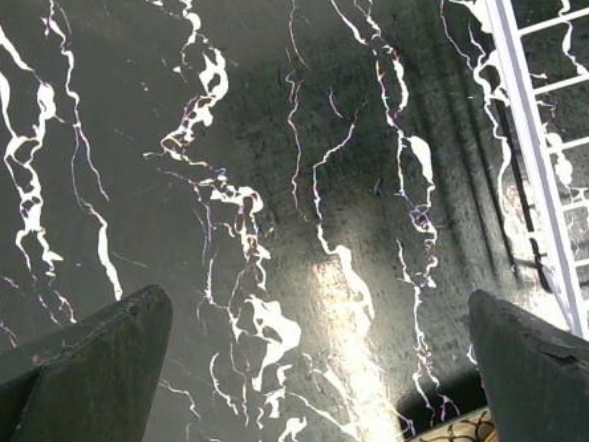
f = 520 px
Q: What's the range from the camera to the surface at (388, 205) in centimetres?
A: Roughly 28.6 centimetres from the viewpoint.
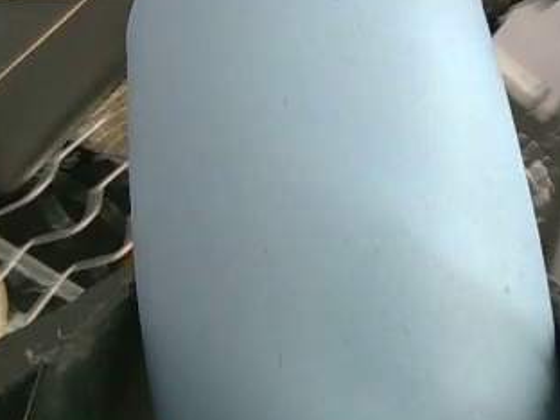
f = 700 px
Q: What's the range from the camera to the surface at (94, 67) in centimetres?
A: Roughly 40.1 centimetres from the viewpoint.
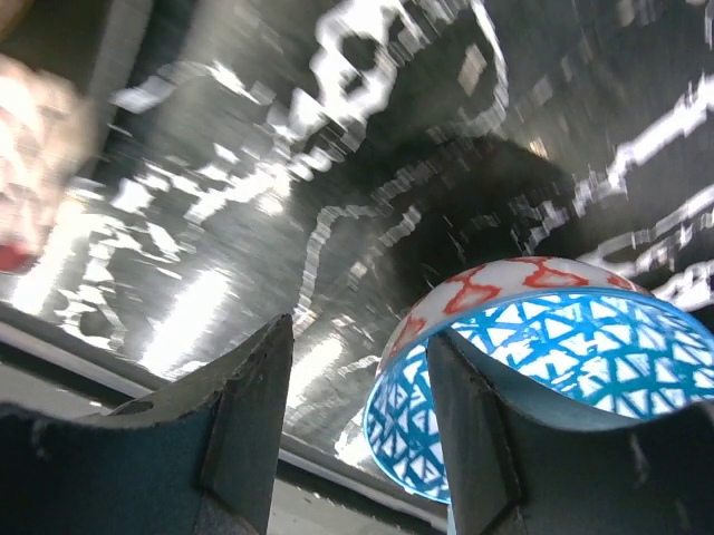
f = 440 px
Q: What's the range from the camera to the surface at (512, 391) in centimetres?
A: Roughly 8.3 centimetres from the viewpoint.
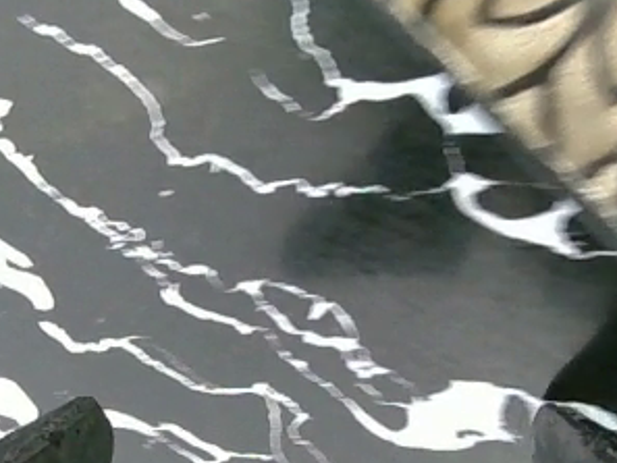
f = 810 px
Q: What's the range from the camera to the surface at (385, 252) in centimetres?
A: Roughly 15.1 centimetres from the viewpoint.
